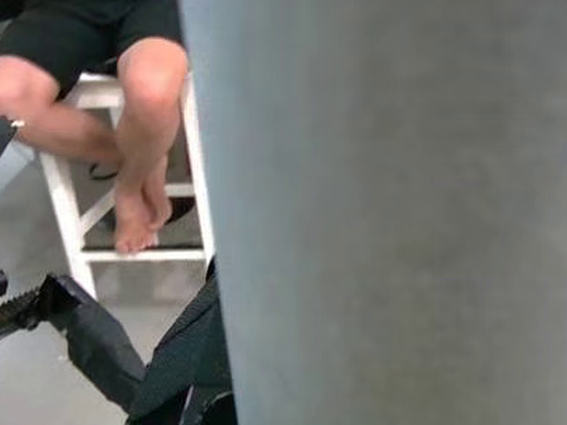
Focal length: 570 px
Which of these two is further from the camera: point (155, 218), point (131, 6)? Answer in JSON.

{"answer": "point (155, 218)"}

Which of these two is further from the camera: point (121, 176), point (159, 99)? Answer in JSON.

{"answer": "point (121, 176)"}

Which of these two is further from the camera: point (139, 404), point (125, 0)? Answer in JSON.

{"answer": "point (125, 0)"}

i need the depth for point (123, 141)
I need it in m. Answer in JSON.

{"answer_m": 1.055}

